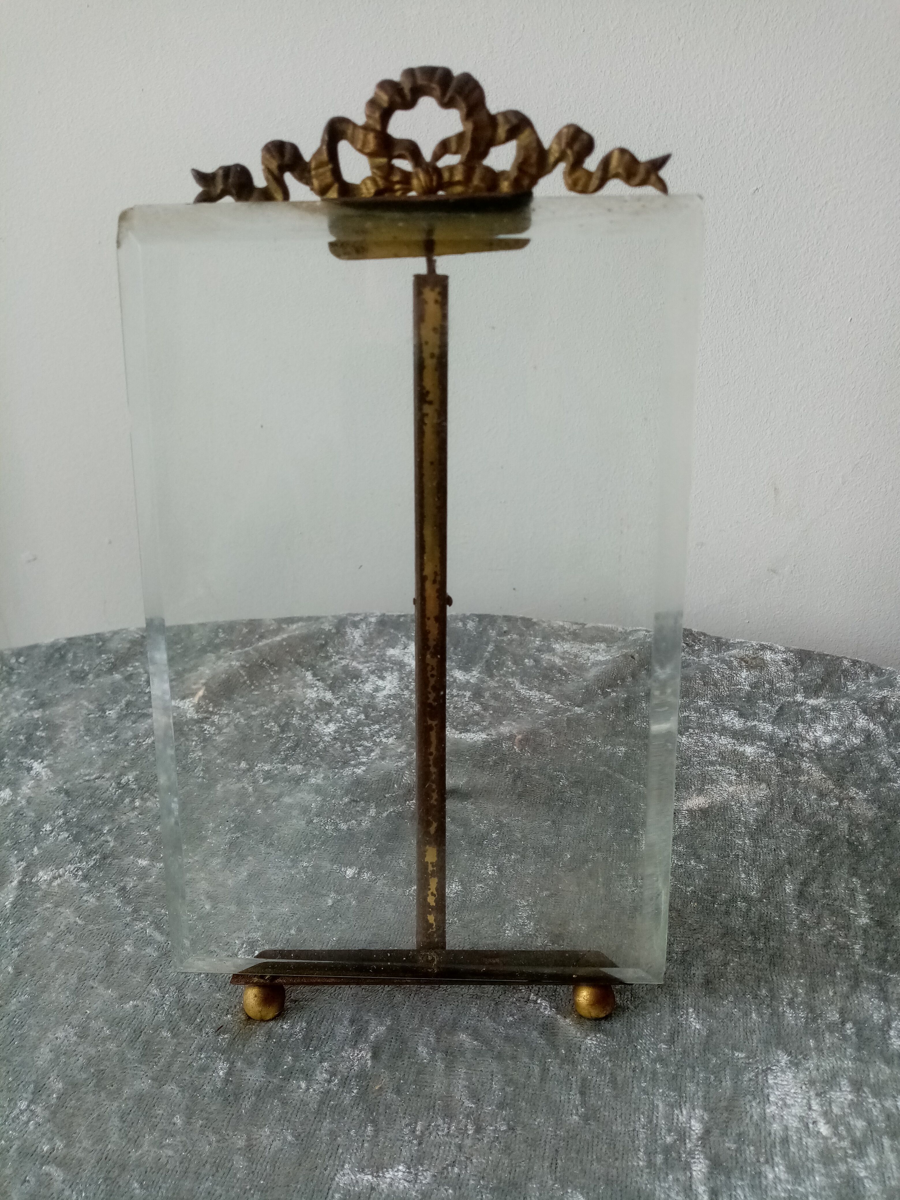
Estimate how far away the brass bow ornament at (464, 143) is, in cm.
17.5
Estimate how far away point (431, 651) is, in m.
0.201
